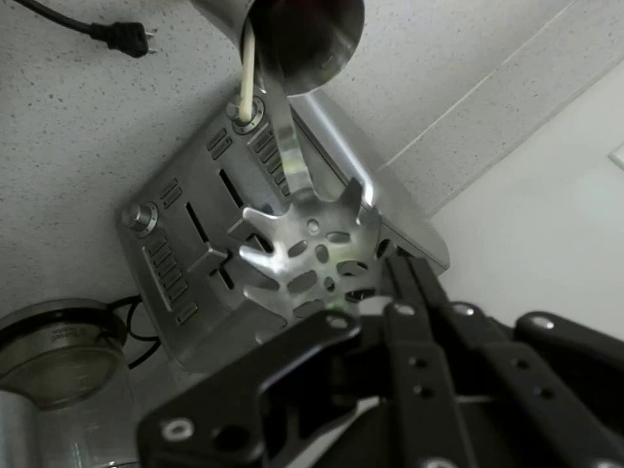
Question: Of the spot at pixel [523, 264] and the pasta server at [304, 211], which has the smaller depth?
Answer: the pasta server at [304, 211]

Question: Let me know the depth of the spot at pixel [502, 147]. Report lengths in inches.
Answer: around 24.2 in

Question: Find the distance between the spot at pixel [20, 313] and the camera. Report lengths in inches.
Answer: around 21.2 in

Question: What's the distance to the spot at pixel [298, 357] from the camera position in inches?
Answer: around 4.1 in

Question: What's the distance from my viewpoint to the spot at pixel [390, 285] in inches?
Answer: around 5.8 in

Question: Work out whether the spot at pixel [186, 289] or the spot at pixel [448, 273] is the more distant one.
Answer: the spot at pixel [448, 273]

